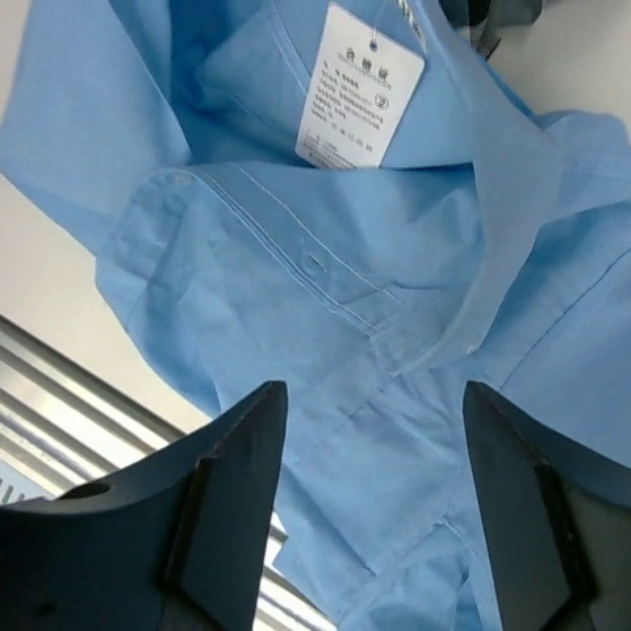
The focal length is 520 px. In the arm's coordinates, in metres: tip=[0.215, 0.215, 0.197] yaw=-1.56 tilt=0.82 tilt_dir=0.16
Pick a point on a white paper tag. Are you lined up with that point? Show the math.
White paper tag: pixel (359, 86)
Going straight down, the gripper lands at: (407, 350)
Error right in the image ≈ -0.024 m
Error up in the image ≈ 0.125 m
Image right, in the arm's axes = (cos(yaw), sin(yaw)) = (cos(-1.56), sin(-1.56)) = (0.011, -1.000)
Image up, in the arm's axes = (-sin(yaw), cos(yaw)) = (1.000, 0.011)
Move = error right × image right + error up × image up = -0.024 × (0.011, -1.000) + 0.125 × (1.000, 0.011) = (0.125, 0.025) m
New position = tip + move = (0.215, 0.215) + (0.125, 0.025) = (0.340, 0.240) m
Length of the move = √(0.125² + 0.025²) = 0.127 m
Lined up (within 0.02 m)? 0.127 ≥ 0.02, so no
